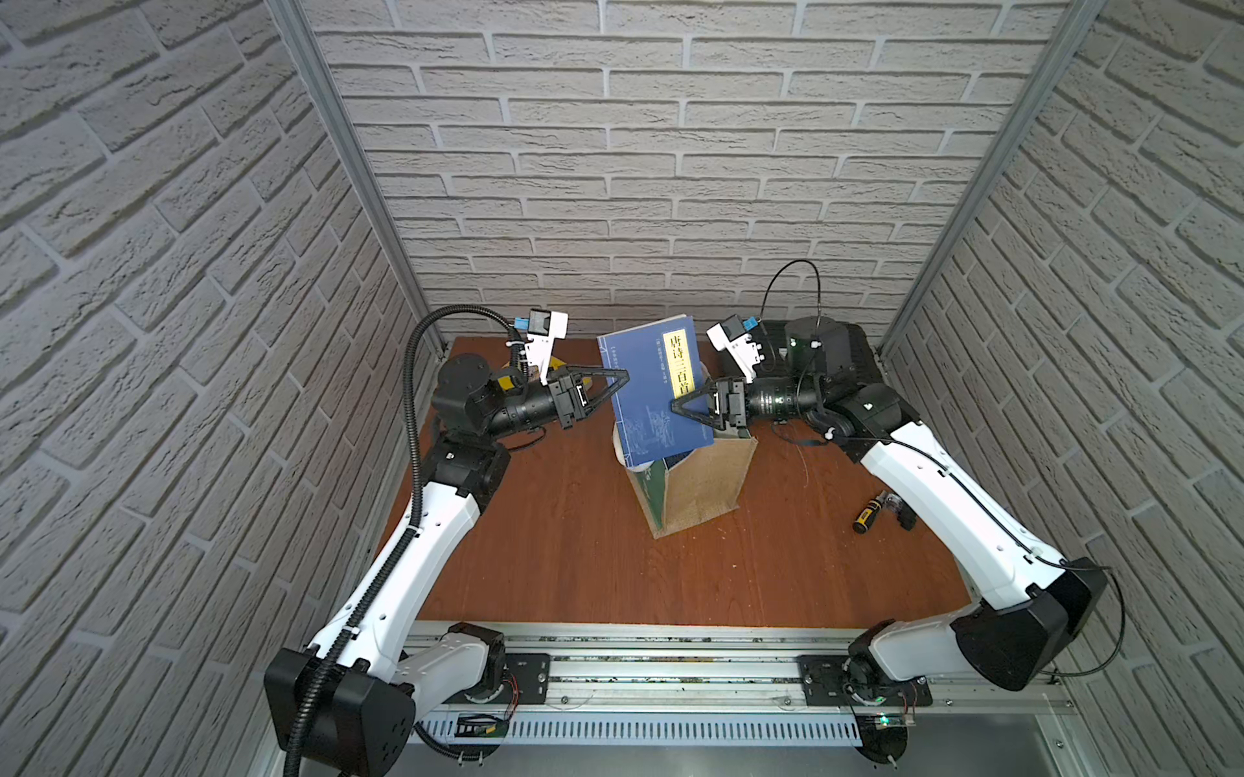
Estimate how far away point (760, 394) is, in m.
0.593
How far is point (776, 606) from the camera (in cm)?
83.5
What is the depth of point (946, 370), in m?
1.035
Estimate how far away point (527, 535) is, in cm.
91.9
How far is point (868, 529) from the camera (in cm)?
90.3
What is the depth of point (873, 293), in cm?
114.6
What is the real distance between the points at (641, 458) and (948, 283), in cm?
85.2
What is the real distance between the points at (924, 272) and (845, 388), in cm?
71.2
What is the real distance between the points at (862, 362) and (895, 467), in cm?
70.0
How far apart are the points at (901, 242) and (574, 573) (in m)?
0.978
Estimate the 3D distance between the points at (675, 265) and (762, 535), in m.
0.621
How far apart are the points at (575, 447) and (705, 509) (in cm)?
30.8
